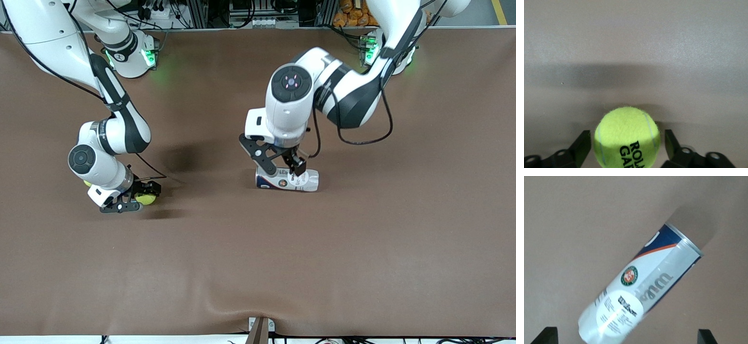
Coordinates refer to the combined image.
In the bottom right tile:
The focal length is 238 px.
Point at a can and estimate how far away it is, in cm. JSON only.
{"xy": [638, 297], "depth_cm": 32.3}
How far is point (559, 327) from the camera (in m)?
0.409
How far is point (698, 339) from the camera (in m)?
0.148
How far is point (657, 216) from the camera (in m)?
0.381
